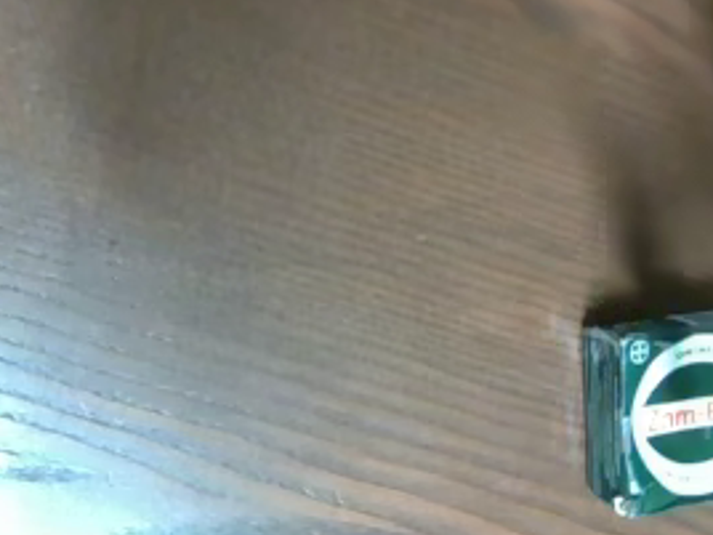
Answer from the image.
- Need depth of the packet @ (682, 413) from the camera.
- It's about 11.7 in away.
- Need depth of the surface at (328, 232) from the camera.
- It's about 11.1 in away.
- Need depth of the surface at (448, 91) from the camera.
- It's about 11.4 in away.
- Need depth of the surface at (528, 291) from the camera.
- It's about 12.0 in away.
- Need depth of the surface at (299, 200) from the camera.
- It's about 10.9 in away.
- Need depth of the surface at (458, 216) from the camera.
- It's about 11.6 in away.
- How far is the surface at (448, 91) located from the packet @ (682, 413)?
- Best guess: 5.3 in.
